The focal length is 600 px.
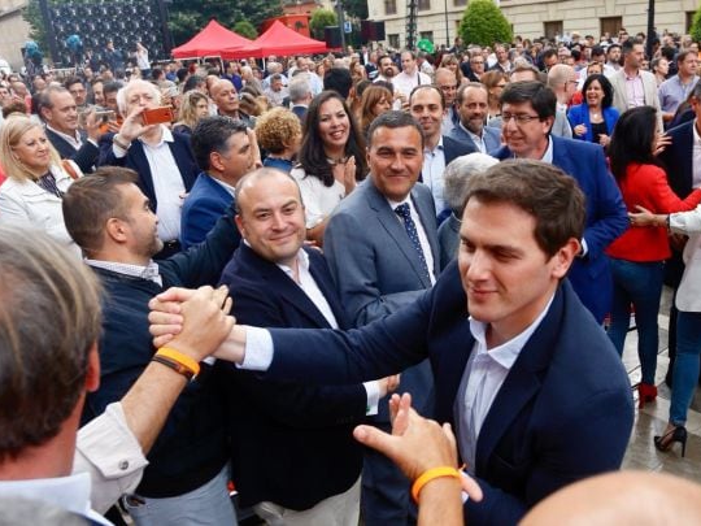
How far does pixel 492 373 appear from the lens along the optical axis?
1.76m

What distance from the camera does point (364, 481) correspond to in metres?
2.62

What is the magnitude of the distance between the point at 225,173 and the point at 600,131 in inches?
175

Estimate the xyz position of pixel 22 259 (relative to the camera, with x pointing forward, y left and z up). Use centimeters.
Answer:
(95, 54, 1)

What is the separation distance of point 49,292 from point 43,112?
523cm

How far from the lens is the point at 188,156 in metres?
4.60

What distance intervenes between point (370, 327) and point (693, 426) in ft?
9.50

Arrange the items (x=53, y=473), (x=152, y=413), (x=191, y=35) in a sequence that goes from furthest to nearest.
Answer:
(x=191, y=35), (x=152, y=413), (x=53, y=473)

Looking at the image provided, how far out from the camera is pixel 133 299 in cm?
209

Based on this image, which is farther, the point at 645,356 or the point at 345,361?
the point at 645,356

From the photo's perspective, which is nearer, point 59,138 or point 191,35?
point 59,138

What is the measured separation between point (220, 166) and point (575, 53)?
12.9m

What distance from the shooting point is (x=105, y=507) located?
153 centimetres

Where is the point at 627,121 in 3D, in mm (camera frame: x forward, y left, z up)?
(3756, -1654, 849)

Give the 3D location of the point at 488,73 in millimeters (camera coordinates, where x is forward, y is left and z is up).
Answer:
(6943, -1547, 2138)

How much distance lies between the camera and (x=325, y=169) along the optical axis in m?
4.10

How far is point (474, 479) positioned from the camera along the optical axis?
5.20ft

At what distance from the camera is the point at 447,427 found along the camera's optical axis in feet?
5.16

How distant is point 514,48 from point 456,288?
19.8m

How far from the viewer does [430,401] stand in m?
2.40

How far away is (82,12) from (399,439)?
24.3 m

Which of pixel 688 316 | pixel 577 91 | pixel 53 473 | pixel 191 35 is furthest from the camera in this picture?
pixel 191 35

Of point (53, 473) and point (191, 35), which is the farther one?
point (191, 35)
